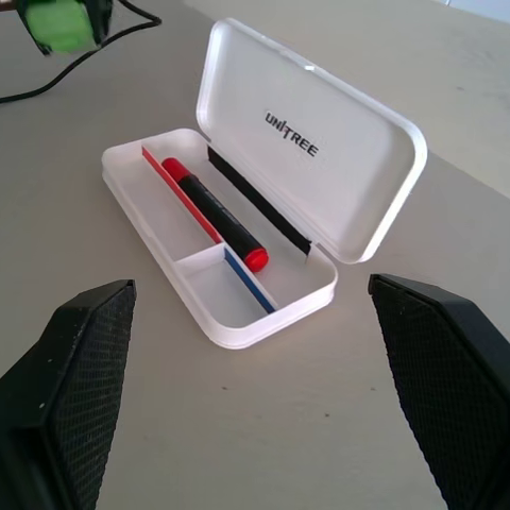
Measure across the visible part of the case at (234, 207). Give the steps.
Physical size ~ 14.6 cm
Endpoints: (171, 281), (343, 82)
Size in the image = sqrt((343 - 171)**2 + (281 - 82)**2) = 263 px
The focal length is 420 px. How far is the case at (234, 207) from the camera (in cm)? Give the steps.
Distance from the camera = focal length * physical size / size in the image = 420 * 14.6 / 263 = 23.3 cm
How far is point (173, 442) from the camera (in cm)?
19.4
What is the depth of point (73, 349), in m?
0.07
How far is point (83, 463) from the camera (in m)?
0.07
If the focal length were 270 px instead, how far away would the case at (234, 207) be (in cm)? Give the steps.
Distance from the camera = focal length * physical size / size in the image = 270 * 14.6 / 263 = 15.0 cm
